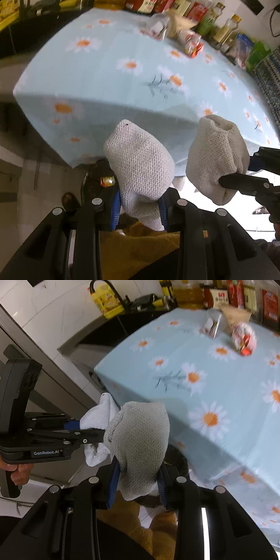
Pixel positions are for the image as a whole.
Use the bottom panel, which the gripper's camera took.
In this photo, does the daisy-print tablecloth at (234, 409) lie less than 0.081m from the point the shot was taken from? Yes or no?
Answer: no
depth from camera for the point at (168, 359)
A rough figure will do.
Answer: Approximately 0.23m.
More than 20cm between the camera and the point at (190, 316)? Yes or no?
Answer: yes
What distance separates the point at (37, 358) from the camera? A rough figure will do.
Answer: About 0.51m.
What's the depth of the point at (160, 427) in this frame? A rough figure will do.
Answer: 0.11m from the camera.
